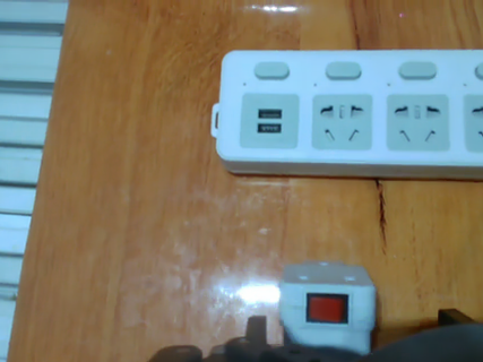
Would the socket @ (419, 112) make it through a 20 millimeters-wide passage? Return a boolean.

False

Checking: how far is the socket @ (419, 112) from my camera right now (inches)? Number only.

11.4

